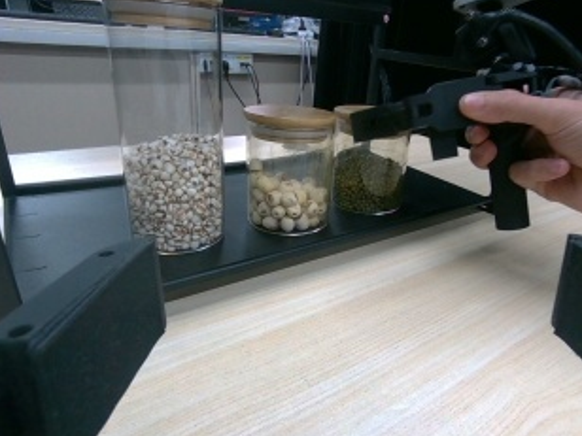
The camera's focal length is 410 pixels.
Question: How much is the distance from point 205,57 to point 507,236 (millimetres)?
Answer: Close to 297 mm.

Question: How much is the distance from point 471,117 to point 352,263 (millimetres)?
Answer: Close to 140 mm.

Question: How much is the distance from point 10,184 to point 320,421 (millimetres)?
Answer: Close to 347 mm.

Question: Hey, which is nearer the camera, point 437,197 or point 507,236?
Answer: Point 507,236, I think.

